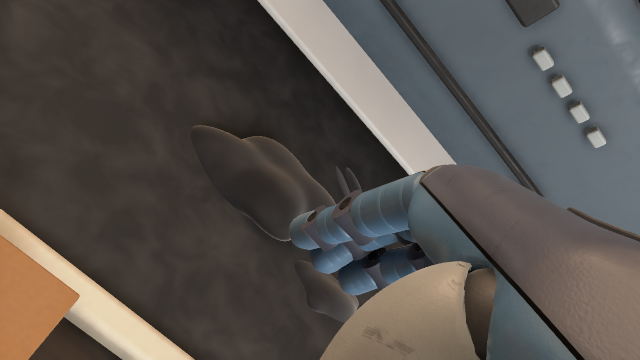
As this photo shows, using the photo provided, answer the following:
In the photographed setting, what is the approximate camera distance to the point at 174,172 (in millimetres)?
505

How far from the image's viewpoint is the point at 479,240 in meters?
0.09

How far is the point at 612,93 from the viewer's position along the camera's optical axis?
657 mm

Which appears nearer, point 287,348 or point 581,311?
point 581,311

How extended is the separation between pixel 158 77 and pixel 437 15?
386mm

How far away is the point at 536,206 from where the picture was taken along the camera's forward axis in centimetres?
8.8

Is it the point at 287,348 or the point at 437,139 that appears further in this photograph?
the point at 437,139

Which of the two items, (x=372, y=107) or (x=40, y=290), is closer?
(x=40, y=290)

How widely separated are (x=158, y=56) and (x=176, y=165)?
0.14 meters

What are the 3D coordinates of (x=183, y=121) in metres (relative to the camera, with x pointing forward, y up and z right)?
(0.541, 0.066, -0.155)

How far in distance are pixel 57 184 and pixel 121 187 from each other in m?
0.06

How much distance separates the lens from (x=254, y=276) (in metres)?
0.53

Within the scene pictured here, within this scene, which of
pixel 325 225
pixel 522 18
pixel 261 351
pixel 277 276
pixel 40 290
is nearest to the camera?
pixel 325 225

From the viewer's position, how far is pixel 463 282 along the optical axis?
79 mm

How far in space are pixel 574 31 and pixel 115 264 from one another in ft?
2.02

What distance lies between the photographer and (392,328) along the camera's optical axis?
3.10 inches

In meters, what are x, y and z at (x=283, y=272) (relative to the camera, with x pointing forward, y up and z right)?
(0.557, -0.108, -0.043)

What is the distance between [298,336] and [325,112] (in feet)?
1.17

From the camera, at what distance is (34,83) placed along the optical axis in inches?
17.13

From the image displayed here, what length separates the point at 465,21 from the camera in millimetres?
658

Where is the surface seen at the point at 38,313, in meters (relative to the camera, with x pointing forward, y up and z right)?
(0.292, -0.082, -0.173)

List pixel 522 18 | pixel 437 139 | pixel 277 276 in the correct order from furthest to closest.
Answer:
pixel 437 139, pixel 522 18, pixel 277 276

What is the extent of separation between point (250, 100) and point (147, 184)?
0.690 ft
